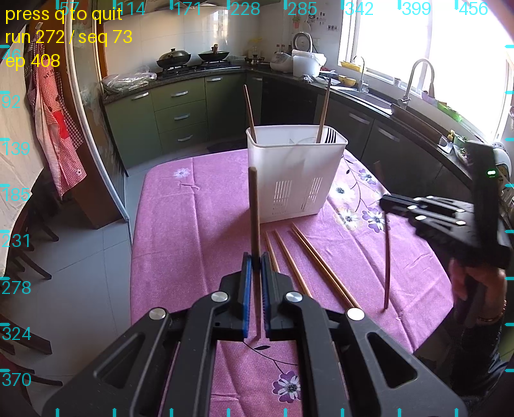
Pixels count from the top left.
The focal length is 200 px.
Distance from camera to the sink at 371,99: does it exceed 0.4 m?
yes

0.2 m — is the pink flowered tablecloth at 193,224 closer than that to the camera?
no

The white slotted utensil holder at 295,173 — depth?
0.279 m

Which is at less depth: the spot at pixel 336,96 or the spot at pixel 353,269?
the spot at pixel 353,269

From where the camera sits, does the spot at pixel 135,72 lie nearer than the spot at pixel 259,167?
no

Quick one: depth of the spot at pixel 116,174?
1.285 m

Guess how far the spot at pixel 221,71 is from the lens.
1.401 m

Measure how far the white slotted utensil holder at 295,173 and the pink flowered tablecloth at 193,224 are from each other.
0.202 m

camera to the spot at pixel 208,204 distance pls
0.384 m

